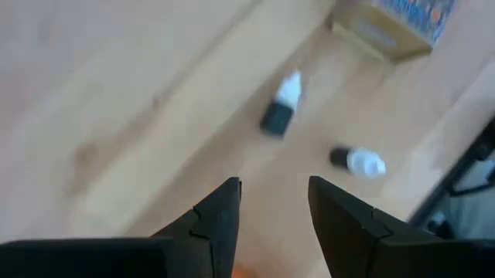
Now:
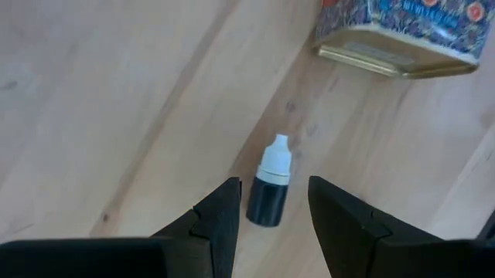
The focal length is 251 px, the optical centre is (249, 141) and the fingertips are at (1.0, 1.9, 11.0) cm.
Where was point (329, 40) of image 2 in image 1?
[343, 15]
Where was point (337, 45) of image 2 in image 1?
[347, 24]
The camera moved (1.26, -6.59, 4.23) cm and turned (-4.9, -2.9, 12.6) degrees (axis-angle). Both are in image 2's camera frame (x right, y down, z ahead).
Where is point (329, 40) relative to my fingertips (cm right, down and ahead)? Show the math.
Match in image 1: (343, 15)
Lens distortion: small
Corrected for the turn = (343, 15) rotated by (4.9, 2.9, -12.6) degrees = (328, -36)
Shift in y = -36 − 40 = -76 px
Pixels from centre = -36 − 141 = -177 px
Depth = (focal length × move down − pixels from centre × move ahead) ÷ shift = (251 × (-6.59) − (-177) × 4.23) ÷ (-76) = (-1654.09 − (-748.71)) ÷ (-76) = -905.38 ÷ (-76) = 11.9 cm
Right of the camera = (x − centre x) × depth ÷ focal length = (329 − 249) × 11.9 ÷ 251 = 3.8 cm
Down from the camera = (y − centre y) × depth ÷ focal length = (40 − 141) × 11.9 ÷ 251 = -4.8 cm
From the fingertips = (right, down, depth) − fingertips = (3.8, -4.8, 11.9) − (1.0, 1.9, 11.0) = (2.8, -6.7, 0.9) cm
Between the fingers? no
